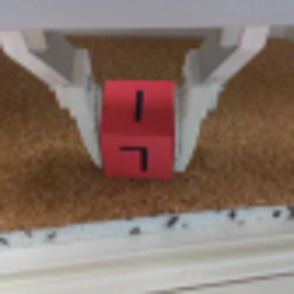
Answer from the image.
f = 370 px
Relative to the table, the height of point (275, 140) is 0.0 cm.
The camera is 11.6 cm above the table.
